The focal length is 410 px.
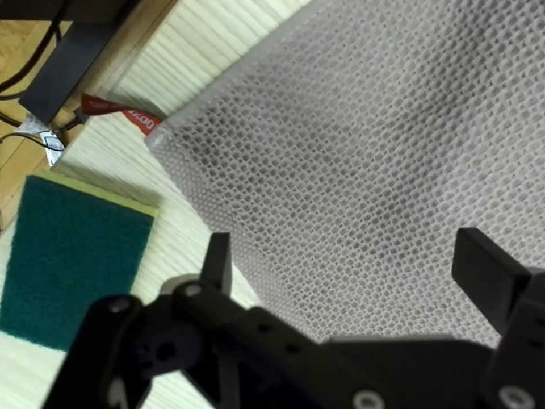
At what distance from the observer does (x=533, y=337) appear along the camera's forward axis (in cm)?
8.6

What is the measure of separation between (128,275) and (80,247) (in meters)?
0.031

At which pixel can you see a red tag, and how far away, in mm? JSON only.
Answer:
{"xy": [142, 120], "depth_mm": 221}

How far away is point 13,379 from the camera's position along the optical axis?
29.4cm

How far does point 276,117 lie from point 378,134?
0.186 feet

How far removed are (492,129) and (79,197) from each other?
0.219m

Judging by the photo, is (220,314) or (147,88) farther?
(147,88)

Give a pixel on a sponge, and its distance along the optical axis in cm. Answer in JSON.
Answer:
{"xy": [76, 262], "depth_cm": 23.6}

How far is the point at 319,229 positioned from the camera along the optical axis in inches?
9.83

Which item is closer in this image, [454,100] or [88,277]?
[454,100]

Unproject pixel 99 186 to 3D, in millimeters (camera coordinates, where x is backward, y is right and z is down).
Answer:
(-237, -100, -10)

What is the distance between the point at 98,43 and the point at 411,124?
77.7 centimetres

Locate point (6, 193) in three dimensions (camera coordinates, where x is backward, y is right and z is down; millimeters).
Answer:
(-1019, -662, -28)

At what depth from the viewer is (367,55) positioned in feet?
0.694

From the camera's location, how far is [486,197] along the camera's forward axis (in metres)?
0.228

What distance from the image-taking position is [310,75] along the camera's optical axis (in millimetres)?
214

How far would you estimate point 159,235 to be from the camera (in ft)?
0.821

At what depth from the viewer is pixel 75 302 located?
0.808 ft

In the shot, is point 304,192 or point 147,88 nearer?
point 147,88
